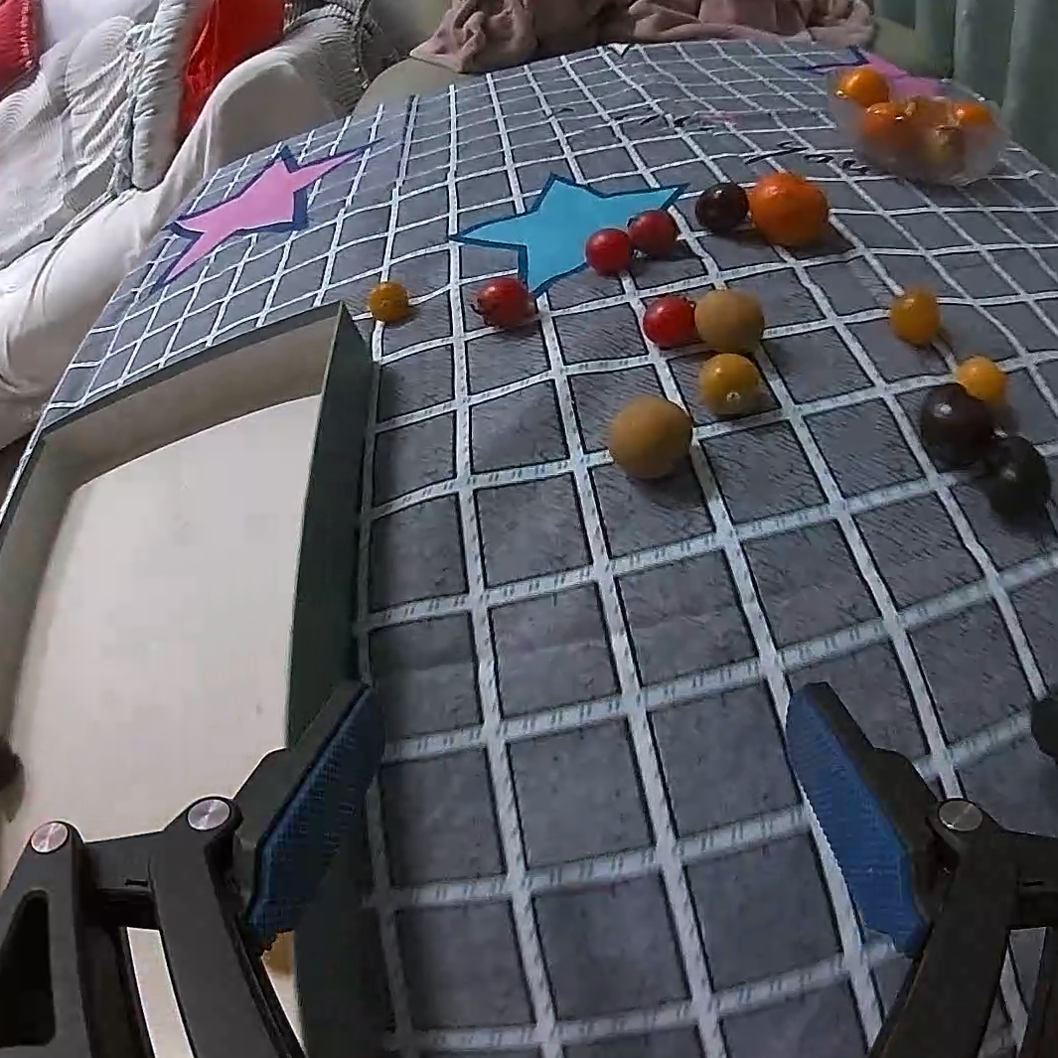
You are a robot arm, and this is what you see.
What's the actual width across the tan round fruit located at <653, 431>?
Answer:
3 cm
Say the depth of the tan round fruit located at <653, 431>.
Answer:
18 cm
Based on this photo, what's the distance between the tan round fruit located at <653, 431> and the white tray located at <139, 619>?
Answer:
21 cm
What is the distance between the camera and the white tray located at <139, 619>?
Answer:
20 cm
